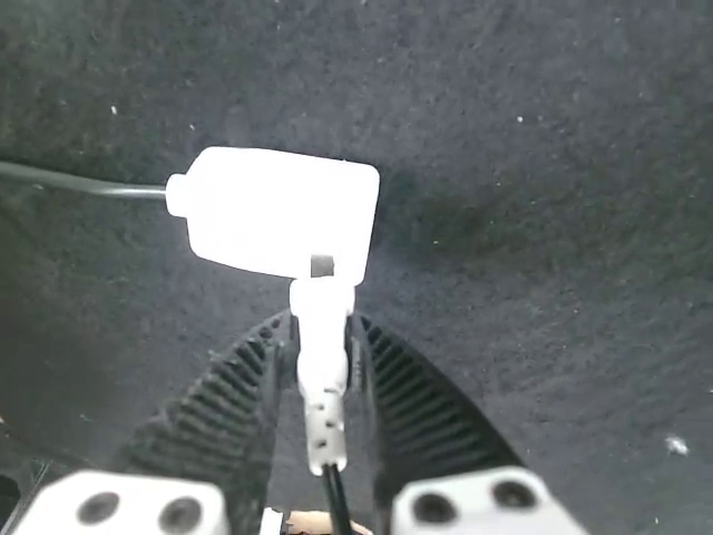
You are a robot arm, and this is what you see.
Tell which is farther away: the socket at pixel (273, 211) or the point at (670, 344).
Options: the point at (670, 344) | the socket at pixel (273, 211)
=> the point at (670, 344)
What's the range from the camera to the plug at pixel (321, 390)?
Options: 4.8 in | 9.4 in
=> 4.8 in
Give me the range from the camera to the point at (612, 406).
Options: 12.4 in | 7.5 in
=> 7.5 in
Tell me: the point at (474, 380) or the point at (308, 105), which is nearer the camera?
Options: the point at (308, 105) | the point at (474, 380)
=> the point at (308, 105)
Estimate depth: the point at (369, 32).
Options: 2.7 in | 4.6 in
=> 4.6 in
